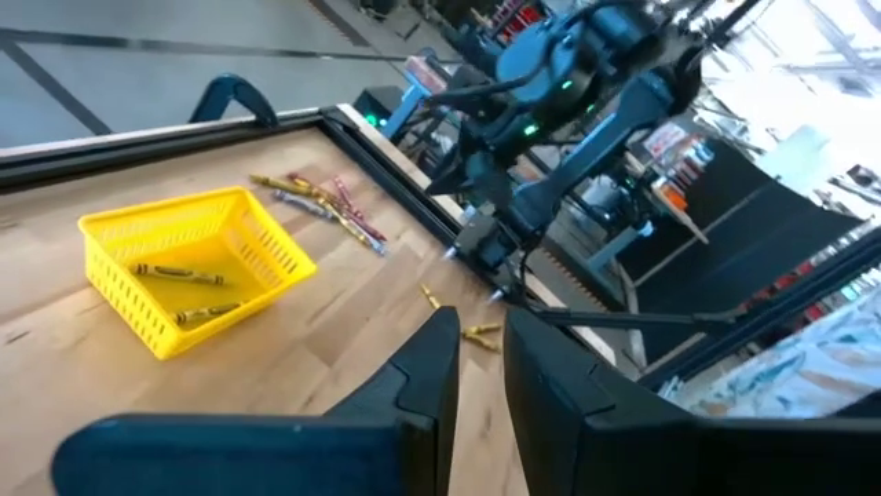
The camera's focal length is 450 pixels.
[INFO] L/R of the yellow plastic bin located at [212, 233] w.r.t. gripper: Left.
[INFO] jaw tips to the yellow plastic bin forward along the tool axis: 31.5 centimeters.
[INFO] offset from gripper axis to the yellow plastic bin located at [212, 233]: 23.6 centimeters to the left; 7.6 centimeters down.
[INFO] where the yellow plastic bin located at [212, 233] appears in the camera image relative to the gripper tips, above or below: Above.
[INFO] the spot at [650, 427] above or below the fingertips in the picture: Below.
